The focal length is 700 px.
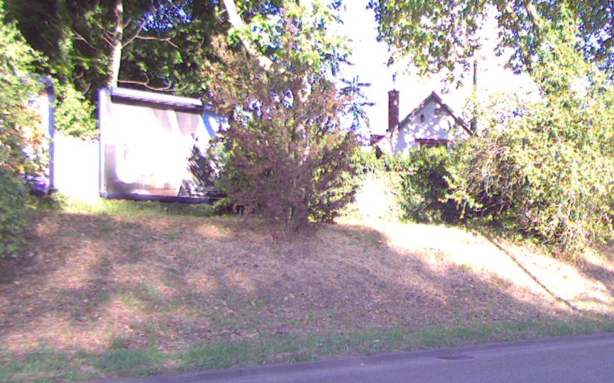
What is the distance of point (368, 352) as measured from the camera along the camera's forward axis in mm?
10381

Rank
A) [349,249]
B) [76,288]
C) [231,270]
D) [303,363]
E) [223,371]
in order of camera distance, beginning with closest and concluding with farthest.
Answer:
[223,371] < [303,363] < [76,288] < [231,270] < [349,249]

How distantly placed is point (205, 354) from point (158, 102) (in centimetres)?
1246

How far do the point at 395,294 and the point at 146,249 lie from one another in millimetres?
5110

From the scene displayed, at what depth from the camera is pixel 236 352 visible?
9.88 meters

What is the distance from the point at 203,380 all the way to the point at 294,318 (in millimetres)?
4036

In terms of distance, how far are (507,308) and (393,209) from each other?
10144 millimetres

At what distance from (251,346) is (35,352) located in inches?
112

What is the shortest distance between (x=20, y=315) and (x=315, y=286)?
18.0ft

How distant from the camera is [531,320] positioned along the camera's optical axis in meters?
13.8

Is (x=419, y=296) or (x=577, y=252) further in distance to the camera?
(x=577, y=252)

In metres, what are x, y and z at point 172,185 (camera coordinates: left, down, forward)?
(3.77, -0.12, 21.02)

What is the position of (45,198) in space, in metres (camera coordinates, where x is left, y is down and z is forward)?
(6.60, 0.23, 19.31)

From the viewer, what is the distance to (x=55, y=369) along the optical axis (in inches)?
342

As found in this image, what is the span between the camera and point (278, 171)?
1604 cm

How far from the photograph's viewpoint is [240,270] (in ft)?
47.5

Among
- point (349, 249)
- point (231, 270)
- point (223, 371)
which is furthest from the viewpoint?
point (349, 249)

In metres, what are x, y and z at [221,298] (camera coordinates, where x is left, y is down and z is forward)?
(1.52, 1.89, 13.11)

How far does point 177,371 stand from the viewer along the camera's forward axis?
8940 mm

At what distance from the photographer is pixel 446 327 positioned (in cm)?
1255

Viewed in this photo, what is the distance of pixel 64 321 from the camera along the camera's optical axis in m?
11.3

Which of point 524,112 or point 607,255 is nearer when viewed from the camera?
point 524,112

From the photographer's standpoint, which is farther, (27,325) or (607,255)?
(607,255)
